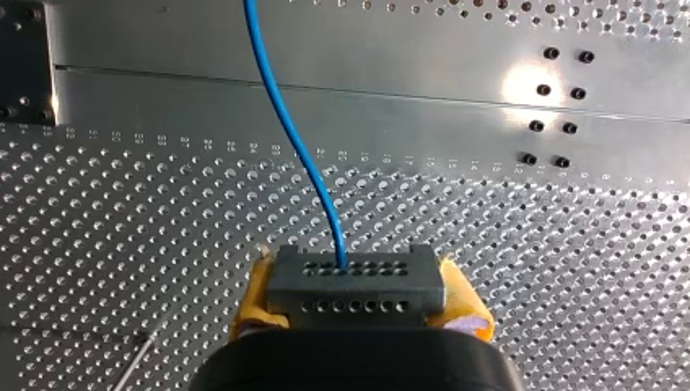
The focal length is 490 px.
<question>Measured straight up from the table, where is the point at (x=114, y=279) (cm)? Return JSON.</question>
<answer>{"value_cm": 0.0}</answer>
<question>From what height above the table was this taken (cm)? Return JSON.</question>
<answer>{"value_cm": 43.2}</answer>
